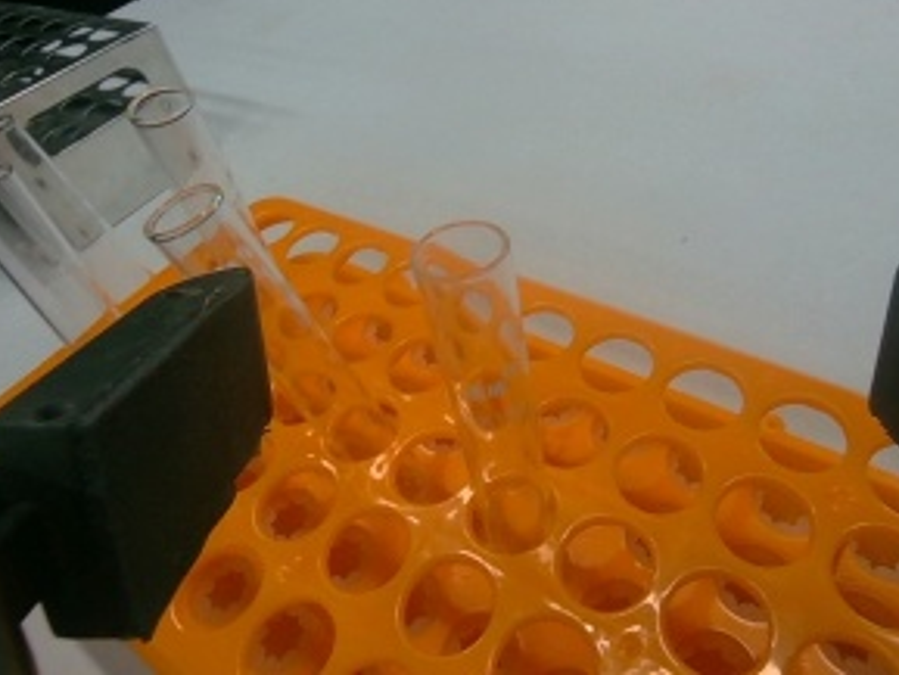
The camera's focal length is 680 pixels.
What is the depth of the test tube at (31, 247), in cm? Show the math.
Real span ≈ 1.5 cm
Endpoints: (3, 272), (55, 227)
Span in pixels = √((55 - 3)² + (272 - 227)²) = 69 px
Distance from the camera = focal length × real span / span in pixels = 680 × 1.5 / 69 = 14.8 cm
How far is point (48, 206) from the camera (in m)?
0.173
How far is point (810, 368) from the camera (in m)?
0.212
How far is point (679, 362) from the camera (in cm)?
16.3
